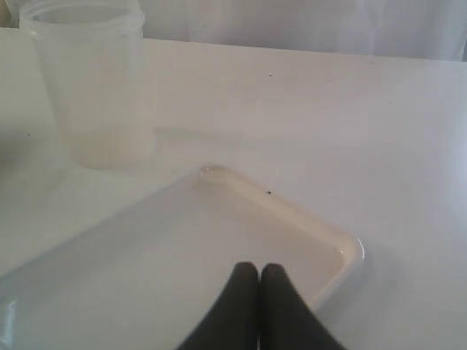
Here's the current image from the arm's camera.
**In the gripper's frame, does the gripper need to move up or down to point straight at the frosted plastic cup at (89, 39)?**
up

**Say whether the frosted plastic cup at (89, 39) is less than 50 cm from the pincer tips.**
yep

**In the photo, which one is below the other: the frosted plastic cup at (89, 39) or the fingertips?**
the fingertips

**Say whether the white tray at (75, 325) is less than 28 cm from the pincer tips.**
yep

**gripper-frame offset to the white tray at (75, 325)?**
11.7 cm left, 10.8 cm down, 13.8 cm forward

